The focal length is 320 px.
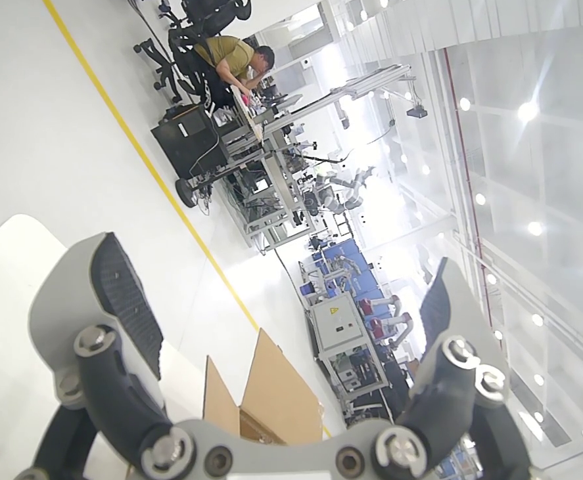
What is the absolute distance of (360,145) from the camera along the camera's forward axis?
7.019 metres

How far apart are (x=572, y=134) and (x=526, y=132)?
72.4 centimetres

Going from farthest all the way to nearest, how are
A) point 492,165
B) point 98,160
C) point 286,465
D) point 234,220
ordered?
point 492,165 → point 234,220 → point 98,160 → point 286,465

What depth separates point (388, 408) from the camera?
16.338 feet

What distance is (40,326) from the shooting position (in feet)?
0.307

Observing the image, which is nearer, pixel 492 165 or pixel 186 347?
pixel 186 347

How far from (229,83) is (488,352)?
3.257 metres

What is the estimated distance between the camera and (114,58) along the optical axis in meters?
2.555

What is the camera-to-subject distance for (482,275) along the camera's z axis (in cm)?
663.5

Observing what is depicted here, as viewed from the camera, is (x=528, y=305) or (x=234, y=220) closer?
(x=234, y=220)

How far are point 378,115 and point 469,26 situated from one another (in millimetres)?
3195

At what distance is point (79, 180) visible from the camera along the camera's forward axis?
5.131 ft

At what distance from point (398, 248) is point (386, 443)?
24.666ft

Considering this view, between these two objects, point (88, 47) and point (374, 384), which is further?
point (374, 384)

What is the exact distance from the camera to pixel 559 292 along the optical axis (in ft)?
16.330

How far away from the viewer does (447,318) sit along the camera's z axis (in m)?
0.107

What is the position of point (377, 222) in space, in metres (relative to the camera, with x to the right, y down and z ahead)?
(2.012, -0.404, 7.354)

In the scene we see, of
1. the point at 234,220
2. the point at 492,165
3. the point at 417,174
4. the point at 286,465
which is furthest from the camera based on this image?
the point at 417,174

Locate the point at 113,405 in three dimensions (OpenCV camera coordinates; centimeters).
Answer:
(-4.6, 4.3, 7.9)

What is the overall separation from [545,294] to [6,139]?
7.020 m

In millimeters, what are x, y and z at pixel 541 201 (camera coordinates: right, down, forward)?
(3923, -609, 4781)

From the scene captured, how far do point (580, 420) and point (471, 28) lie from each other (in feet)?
22.771

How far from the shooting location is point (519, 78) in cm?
421.8
